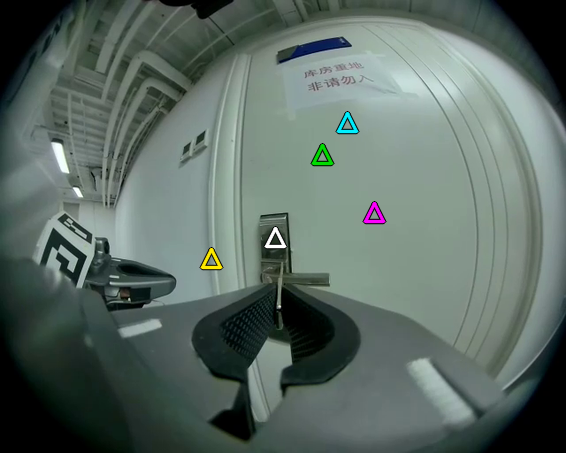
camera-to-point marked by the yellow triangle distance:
13.4in
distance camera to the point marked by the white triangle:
11.0in
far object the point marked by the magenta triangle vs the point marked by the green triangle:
the point marked by the green triangle
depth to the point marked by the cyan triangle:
9.1in
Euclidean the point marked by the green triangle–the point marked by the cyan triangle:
3.8in
